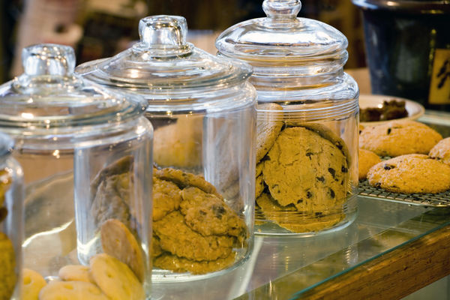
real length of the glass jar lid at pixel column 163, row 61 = 6.0 inches
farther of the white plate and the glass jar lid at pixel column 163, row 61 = the white plate
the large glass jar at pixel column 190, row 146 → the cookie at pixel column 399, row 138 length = 14.8 inches
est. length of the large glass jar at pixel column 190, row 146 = 9.4 inches
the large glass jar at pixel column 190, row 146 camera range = 39.0 inches
